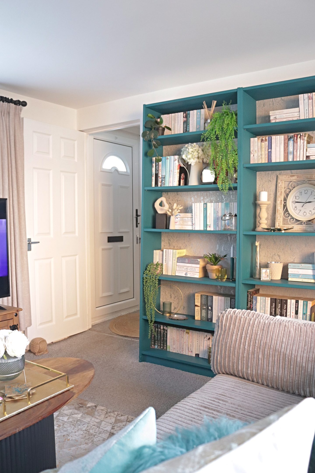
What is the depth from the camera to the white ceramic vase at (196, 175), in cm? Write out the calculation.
Edges: (197, 162), (194, 185)
Physical span across the view ≈ 19.5 cm
Span in pixels = √((197 − 194)² + (185 − 162)²) = 23 px
Focal length ≈ 390 px
Distance = focal length × physical span ÷ span in pixels = 390 × 19.5 ÷ 23 = 330.7 cm
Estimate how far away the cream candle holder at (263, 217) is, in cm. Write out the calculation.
Edges: (263, 200), (262, 231)
Physical span across the view ≈ 24.0 cm
Span in pixels = √((263 − 262)² + (231 − 200)²) = 31 px
Distance = focal length × physical span ÷ span in pixels = 390 × 24.0 ÷ 31 = 301.9 cm
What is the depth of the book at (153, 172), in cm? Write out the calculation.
Edges: (153, 157), (153, 187)
Physical span across the view ≈ 27.1 cm
Span in pixels = 187 − 157 = 30 px
Distance = focal length × physical span ÷ span in pixels = 390 × 27.1 ÷ 30 = 352.3 cm
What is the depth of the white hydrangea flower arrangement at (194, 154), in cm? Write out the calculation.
Edges: (180, 153), (210, 153)
Physical span across the view ≈ 25.3 cm
Span in pixels = 210 − 180 = 30 px
Distance = focal length × physical span ÷ span in pixels = 390 × 25.3 ÷ 30 = 328.9 cm
